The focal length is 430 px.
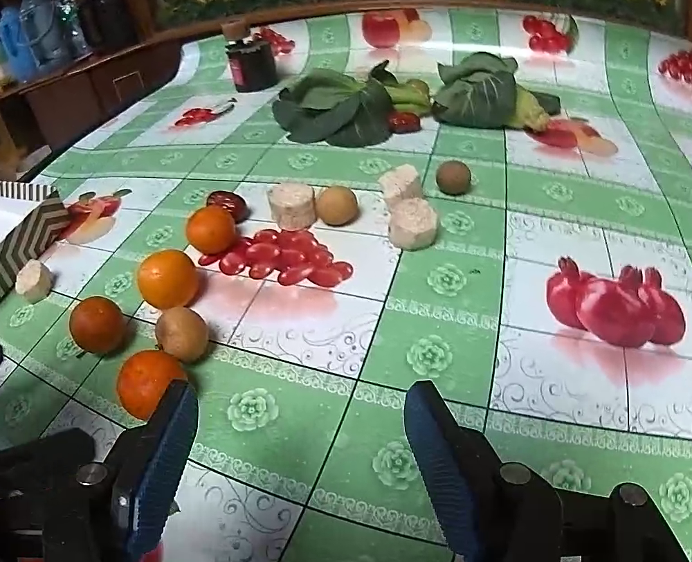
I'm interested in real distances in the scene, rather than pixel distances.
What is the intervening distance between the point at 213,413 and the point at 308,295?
0.079m

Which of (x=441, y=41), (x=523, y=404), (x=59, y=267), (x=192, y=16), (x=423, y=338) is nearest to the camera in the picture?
(x=523, y=404)

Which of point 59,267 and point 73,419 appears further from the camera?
point 59,267

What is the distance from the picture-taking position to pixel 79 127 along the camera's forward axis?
132.6 centimetres

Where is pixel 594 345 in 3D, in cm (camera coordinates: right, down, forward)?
(12.3, 3.0, 18.2)

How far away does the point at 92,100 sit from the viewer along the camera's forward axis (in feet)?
4.046

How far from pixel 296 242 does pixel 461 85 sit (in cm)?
22.2

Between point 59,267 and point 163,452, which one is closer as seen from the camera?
point 163,452

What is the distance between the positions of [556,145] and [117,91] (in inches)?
58.08

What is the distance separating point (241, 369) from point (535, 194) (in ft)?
0.723

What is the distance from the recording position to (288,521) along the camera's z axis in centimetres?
14.0

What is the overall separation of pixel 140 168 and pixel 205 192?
0.109 meters

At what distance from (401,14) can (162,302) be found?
0.459 metres

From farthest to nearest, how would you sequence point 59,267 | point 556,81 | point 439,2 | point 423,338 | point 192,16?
1. point 192,16
2. point 439,2
3. point 556,81
4. point 59,267
5. point 423,338

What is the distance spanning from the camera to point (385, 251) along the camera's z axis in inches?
9.53

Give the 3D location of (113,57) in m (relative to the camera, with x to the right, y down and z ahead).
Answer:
(-0.778, -0.784, 1.165)

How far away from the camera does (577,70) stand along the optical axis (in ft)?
1.342

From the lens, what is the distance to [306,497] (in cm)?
14.7

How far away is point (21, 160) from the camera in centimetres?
161.6

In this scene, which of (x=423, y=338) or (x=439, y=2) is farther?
(x=439, y=2)

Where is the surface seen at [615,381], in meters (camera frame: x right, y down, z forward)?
(0.127, 0.045, 0.167)

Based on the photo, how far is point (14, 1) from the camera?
43.60 inches

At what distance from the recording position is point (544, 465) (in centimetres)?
14.6
